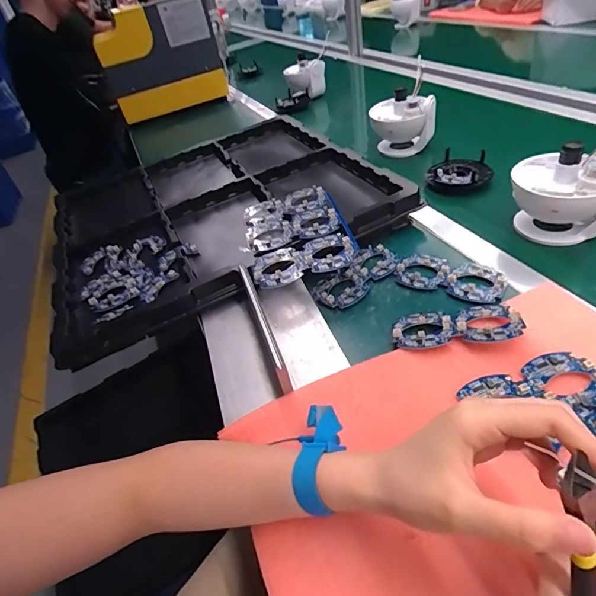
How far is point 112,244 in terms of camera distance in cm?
64.9

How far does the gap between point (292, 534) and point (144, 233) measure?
20.45 inches

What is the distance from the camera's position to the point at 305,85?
3.692 ft

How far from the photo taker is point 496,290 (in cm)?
46.6

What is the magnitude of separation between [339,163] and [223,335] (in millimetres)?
416

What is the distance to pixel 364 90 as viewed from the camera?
1421mm

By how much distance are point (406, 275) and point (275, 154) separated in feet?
1.621

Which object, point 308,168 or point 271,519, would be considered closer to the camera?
point 271,519

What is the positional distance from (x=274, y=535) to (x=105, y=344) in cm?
30.6

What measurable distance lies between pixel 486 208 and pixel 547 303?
0.238 meters

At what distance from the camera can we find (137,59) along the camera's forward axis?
111.6 cm

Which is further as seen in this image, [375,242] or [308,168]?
[308,168]

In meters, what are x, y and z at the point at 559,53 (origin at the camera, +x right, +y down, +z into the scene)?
(0.872, -0.815, 1.343)

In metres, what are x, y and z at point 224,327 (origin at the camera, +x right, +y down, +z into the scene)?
(-0.091, 0.037, 0.501)

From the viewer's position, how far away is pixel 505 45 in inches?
60.17

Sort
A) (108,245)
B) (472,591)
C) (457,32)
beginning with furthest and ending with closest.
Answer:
(457,32) > (108,245) > (472,591)

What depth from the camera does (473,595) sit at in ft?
0.862

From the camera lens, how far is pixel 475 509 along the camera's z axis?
0.657 feet

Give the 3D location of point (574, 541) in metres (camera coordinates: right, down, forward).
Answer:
(0.121, 0.107, 0.177)

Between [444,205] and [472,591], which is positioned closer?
[472,591]

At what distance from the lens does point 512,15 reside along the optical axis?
4.695 feet

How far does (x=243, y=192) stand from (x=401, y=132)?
12.32 inches

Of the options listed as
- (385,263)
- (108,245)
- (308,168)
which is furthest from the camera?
(308,168)
